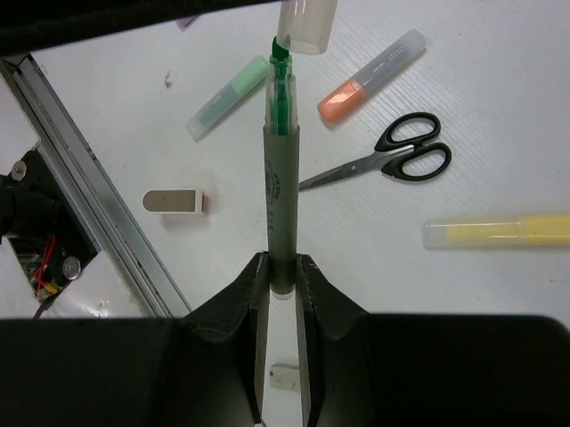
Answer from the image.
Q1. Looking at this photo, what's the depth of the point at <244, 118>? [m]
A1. 0.391m

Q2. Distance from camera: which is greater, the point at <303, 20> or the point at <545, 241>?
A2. The point at <545, 241>

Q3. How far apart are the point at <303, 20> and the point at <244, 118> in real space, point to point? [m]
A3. 0.317m

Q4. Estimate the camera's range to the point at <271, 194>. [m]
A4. 0.117m

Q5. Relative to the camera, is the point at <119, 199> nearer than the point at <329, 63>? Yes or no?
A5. No

